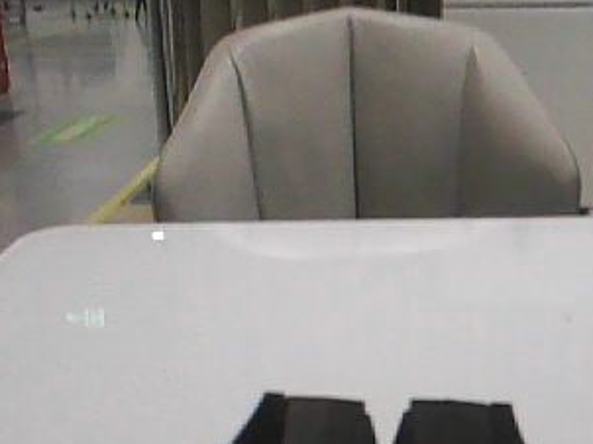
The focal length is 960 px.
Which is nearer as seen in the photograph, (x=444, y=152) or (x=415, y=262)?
(x=415, y=262)

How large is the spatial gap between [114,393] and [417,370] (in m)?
0.19

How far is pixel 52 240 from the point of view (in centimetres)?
93.5

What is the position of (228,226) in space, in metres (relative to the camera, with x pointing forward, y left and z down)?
(0.950, 0.066, 0.005)

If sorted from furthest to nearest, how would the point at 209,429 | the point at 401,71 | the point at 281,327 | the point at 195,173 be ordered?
1. the point at 401,71
2. the point at 195,173
3. the point at 281,327
4. the point at 209,429

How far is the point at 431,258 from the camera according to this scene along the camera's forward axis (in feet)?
2.73

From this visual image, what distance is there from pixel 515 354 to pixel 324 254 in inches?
10.36

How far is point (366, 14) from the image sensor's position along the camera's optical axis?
49.79 inches

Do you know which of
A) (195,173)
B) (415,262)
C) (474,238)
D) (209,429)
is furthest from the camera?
(195,173)

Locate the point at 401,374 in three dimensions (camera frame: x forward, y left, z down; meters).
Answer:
(0.616, -0.068, 0.098)

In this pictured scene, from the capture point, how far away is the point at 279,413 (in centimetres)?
10.9

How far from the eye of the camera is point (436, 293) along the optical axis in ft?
2.46

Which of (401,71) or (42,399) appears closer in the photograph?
(42,399)

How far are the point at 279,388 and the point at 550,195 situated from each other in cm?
59.9

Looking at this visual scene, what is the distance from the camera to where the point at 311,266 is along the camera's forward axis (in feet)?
2.71

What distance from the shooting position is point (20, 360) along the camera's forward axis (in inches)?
26.52

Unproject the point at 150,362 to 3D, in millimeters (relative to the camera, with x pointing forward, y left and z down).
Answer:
(657, 98, 95)

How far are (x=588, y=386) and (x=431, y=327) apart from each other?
13.7 cm

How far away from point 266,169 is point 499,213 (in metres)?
0.29

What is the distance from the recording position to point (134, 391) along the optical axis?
0.62m

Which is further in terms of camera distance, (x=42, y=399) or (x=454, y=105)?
(x=454, y=105)

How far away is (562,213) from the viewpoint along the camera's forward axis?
109.9cm

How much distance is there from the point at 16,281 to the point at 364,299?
295mm
